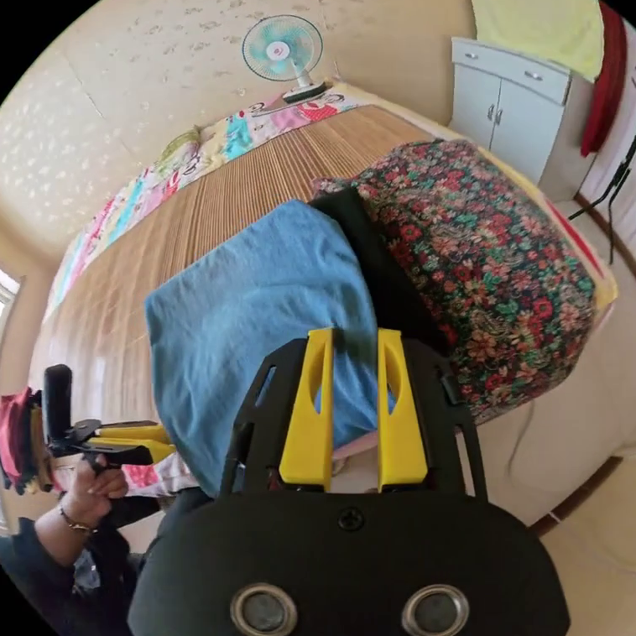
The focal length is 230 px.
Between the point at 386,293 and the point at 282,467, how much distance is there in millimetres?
190

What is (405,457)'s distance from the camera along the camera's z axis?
5.7cm

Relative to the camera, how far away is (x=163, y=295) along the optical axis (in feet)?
1.023

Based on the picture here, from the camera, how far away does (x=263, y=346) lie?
22.2 cm

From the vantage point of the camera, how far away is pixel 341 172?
0.449 metres

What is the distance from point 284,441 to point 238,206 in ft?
1.805

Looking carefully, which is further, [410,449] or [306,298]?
[306,298]

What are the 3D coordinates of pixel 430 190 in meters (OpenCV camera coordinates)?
(0.168, -0.205, 0.313)

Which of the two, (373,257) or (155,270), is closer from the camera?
(373,257)

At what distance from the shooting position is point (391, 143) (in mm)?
460

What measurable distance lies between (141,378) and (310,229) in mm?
416

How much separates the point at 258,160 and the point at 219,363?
0.617 metres

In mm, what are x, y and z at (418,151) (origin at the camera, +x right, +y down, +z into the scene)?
(183, -333, 372)

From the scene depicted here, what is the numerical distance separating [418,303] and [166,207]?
0.838 metres

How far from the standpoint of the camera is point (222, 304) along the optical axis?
10.72 inches

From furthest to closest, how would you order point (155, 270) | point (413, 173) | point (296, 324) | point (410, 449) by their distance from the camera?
1. point (155, 270)
2. point (413, 173)
3. point (296, 324)
4. point (410, 449)

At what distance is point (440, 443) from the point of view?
59mm

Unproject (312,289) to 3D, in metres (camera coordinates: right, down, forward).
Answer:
(-0.005, -0.027, 0.223)

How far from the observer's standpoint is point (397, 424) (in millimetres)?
67

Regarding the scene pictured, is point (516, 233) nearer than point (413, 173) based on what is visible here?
Yes

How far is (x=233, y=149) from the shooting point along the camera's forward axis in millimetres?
705

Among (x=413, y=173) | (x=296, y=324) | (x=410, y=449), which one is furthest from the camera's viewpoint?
(x=413, y=173)

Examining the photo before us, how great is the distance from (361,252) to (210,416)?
0.760ft
